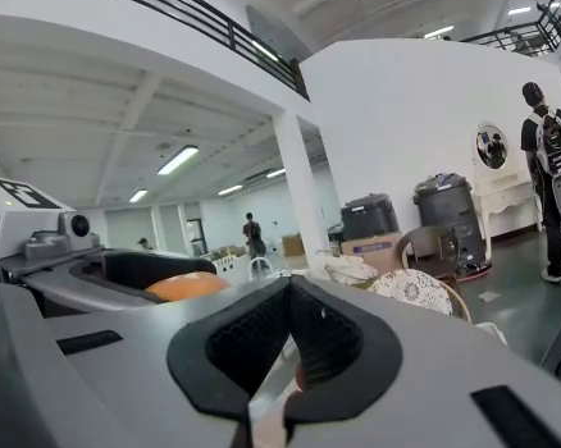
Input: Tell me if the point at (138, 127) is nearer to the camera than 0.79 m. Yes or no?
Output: no
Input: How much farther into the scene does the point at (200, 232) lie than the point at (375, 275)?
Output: about 4.10 m
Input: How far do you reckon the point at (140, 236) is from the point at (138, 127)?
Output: about 4.02 m
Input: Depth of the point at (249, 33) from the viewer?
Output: about 1.84 m
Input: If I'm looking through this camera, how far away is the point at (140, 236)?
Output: about 4.91 m
